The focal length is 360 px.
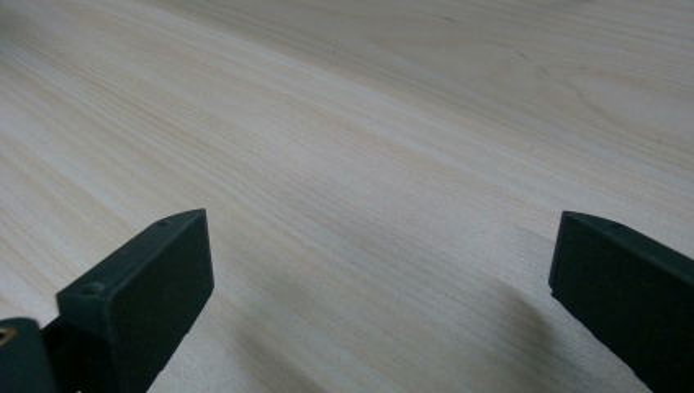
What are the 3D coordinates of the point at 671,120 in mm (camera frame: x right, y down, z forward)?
(152, -35, 165)

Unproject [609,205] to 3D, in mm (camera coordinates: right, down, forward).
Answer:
(110, 4, 147)

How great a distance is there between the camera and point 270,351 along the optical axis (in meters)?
0.130

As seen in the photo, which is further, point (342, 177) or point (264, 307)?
point (342, 177)

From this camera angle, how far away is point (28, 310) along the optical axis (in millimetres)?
145

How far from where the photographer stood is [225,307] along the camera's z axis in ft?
0.460

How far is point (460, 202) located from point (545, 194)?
36 mm

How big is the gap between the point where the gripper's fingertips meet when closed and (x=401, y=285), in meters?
0.041

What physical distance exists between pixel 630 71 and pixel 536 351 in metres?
0.158

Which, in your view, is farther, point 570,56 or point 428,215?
point 570,56

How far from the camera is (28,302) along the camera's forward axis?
147 mm

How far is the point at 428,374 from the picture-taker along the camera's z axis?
0.400 ft

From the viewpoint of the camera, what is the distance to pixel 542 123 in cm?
17.1

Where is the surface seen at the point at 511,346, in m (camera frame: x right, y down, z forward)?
(0.058, 0.053, 0.124)

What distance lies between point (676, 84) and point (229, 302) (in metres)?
0.236

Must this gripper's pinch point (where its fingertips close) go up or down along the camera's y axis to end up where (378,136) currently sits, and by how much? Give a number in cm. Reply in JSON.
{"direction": "up", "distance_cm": 3.6}

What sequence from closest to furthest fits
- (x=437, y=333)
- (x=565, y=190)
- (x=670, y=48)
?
(x=437, y=333), (x=565, y=190), (x=670, y=48)

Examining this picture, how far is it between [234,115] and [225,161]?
3.2 centimetres

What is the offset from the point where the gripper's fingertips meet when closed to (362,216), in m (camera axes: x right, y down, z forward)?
(-0.002, 0.003, 0.044)

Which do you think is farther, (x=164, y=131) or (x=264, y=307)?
(x=164, y=131)

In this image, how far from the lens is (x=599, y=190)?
15.1 centimetres

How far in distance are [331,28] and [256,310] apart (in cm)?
18.4

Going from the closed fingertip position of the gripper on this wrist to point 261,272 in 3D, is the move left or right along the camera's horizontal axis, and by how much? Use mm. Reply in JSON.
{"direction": "left", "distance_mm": 44}

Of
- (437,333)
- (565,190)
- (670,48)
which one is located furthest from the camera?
(670,48)

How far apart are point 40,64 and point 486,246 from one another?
0.996 feet

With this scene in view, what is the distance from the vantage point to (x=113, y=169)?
0.181 m

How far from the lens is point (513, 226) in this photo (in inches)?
5.80
